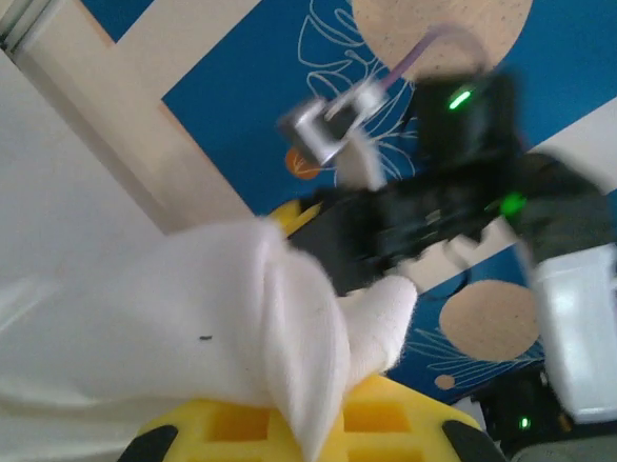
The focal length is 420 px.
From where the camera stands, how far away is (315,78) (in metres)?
0.63

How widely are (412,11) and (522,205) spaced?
1.344 ft

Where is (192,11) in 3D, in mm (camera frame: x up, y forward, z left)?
(336, 621, 178)

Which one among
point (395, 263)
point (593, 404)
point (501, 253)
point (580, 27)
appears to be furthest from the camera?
point (501, 253)

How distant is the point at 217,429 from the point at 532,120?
655 millimetres

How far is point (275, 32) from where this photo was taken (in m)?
0.61

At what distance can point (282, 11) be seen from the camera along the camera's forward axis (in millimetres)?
600

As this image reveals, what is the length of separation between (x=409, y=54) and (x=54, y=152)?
0.54 metres

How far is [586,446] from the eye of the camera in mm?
363

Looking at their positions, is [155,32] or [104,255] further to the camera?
[155,32]

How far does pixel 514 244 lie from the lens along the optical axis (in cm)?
67.0

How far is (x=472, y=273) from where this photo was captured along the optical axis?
700 millimetres

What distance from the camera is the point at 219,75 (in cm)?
65.0

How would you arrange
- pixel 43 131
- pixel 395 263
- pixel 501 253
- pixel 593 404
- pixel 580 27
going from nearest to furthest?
pixel 395 263 → pixel 593 404 → pixel 580 27 → pixel 43 131 → pixel 501 253

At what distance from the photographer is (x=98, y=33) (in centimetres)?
65.6

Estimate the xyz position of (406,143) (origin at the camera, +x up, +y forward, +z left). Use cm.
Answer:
(13.5, 63.9, -15.2)

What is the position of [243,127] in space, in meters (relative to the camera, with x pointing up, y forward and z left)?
(0.169, 0.675, 0.106)

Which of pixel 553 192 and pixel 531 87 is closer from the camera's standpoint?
pixel 553 192

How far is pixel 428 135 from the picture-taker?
286 mm

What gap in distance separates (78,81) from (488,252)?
0.75m

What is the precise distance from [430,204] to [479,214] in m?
0.04

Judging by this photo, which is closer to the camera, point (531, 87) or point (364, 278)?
point (364, 278)

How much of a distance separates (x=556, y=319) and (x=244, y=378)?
1.081ft
